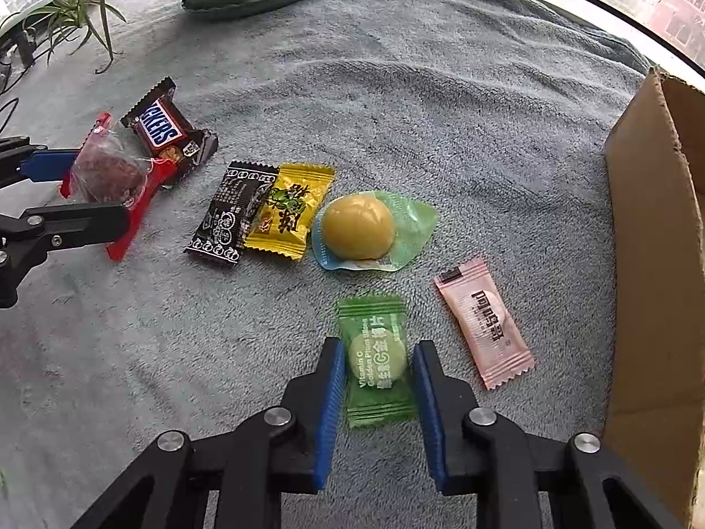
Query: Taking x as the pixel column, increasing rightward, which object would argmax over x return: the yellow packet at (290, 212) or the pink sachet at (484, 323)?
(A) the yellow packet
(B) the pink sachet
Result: (B)
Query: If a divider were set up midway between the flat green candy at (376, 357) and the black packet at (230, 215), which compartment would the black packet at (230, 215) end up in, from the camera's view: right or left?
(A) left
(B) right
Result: (A)
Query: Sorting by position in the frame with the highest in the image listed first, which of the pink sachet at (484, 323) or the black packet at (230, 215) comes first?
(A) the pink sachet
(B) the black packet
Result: (B)
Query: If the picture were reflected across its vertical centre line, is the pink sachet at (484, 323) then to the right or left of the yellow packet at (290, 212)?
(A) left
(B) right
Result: (A)
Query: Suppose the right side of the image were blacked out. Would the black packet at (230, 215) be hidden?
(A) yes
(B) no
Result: (B)
